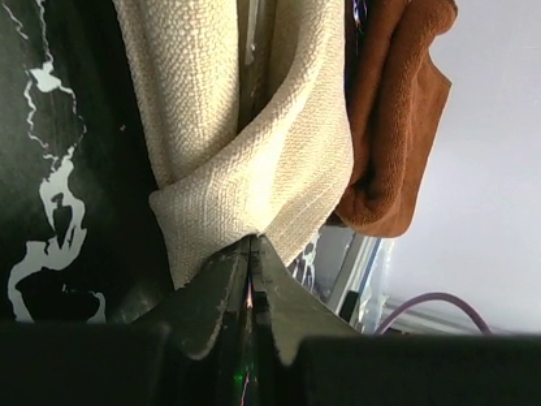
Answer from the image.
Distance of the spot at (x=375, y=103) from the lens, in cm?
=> 28.6cm
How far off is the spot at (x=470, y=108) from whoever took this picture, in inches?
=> 20.5in
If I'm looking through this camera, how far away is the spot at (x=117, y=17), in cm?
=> 9.5cm
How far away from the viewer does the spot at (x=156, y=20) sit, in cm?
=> 9.4cm
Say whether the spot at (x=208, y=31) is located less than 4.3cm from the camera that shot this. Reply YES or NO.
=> NO
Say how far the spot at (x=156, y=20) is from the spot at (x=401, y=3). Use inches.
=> 9.1in
